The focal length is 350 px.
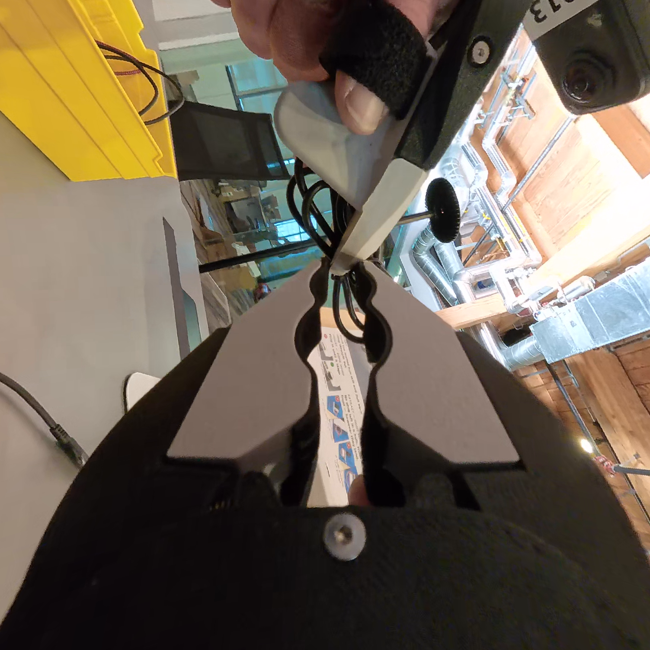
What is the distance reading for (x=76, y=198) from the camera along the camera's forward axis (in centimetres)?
37.7

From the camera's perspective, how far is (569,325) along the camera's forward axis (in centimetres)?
227.7

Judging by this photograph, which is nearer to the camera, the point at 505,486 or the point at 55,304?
the point at 505,486

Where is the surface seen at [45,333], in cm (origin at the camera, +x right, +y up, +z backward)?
(-21.9, -0.4, -28.9)

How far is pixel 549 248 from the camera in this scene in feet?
10.831

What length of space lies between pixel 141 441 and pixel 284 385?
0.029m

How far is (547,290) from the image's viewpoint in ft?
7.800

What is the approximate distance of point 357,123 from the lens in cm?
11.2

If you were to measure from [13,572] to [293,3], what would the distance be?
32.1cm

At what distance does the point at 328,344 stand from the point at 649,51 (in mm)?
411

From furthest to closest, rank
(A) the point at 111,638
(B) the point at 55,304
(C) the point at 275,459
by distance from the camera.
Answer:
(B) the point at 55,304 > (C) the point at 275,459 > (A) the point at 111,638

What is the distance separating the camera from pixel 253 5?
11.6 centimetres

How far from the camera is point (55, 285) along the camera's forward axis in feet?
1.029

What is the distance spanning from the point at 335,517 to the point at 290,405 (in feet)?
0.083

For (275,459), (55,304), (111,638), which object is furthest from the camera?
(55,304)

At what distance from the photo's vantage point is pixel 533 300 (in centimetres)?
264.6

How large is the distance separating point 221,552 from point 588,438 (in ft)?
12.966

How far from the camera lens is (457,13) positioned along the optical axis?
106 millimetres

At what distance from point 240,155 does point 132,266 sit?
98.6 centimetres

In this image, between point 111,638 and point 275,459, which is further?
point 275,459

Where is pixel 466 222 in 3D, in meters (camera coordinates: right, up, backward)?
(1.639, 1.192, -3.831)

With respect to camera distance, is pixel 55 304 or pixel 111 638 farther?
pixel 55 304

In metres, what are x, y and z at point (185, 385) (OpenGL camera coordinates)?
(-0.031, -0.013, -0.081)
